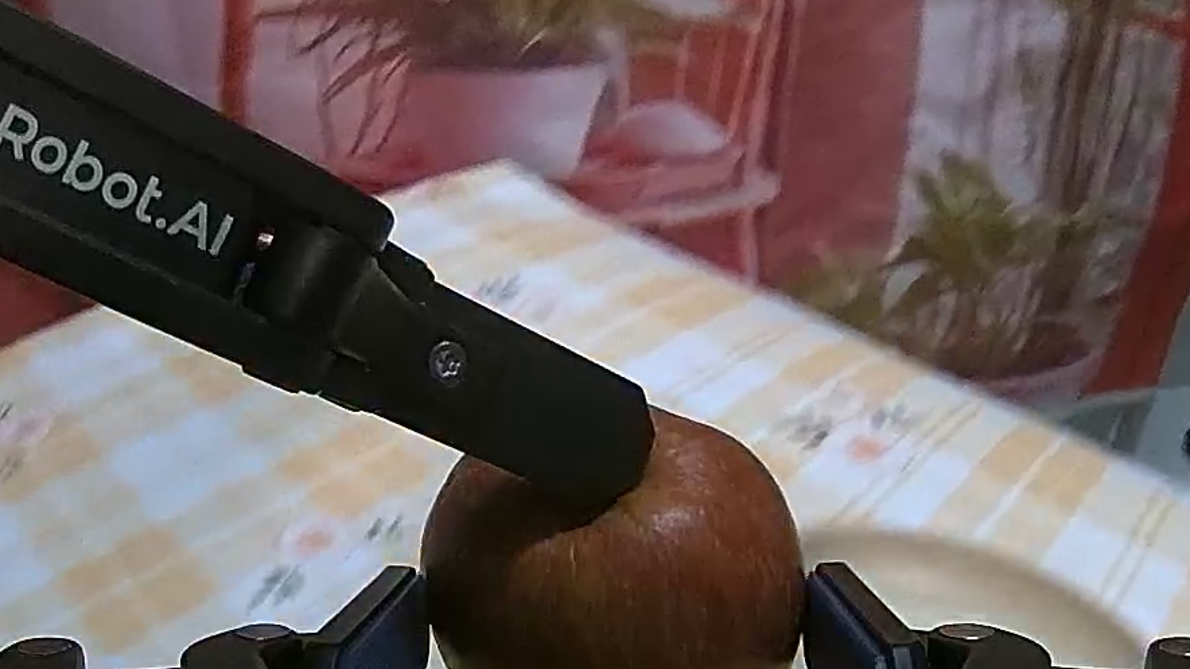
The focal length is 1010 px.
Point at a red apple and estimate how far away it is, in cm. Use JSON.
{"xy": [621, 644], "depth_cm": 12.1}
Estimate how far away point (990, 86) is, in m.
0.78
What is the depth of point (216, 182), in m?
0.08
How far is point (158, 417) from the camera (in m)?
0.42
